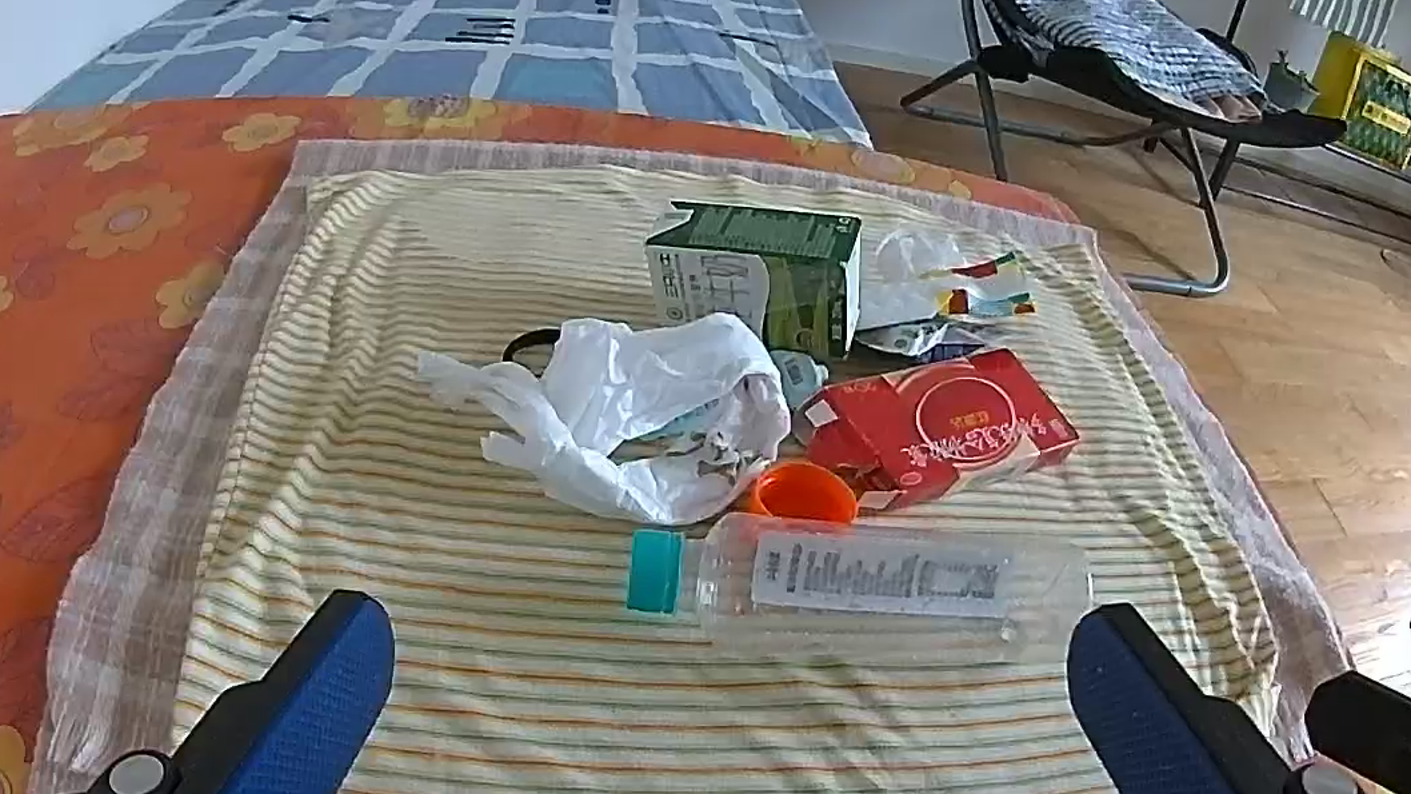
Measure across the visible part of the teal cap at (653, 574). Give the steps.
True size ≈ 3.1 cm
Edges: (649, 611), (659, 530)
Size in the image = √((659 − 649)² + (611 − 530)²) = 82 px
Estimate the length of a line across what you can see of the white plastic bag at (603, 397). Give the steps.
True size ≈ 8.2 cm
Edges: (600, 321), (609, 515)
Size in the image = √((609 − 600)² + (515 − 321)²) = 194 px
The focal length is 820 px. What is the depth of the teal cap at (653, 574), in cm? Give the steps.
Depth = focal length × true size ÷ size in the image = 820 × 3.1 ÷ 82 = 31.0 cm
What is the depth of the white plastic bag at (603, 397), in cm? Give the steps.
Depth = focal length × true size ÷ size in the image = 820 × 8.2 ÷ 194 = 34.7 cm
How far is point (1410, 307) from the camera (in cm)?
153.9
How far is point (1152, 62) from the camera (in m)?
1.151
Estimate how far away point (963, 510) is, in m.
0.395
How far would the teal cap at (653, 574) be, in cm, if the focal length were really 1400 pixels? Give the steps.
Depth = focal length × true size ÷ size in the image = 1400 × 3.1 ÷ 82 = 52.9 cm
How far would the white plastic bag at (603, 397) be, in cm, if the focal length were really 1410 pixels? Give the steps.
Depth = focal length × true size ÷ size in the image = 1410 × 8.2 ÷ 194 = 59.6 cm
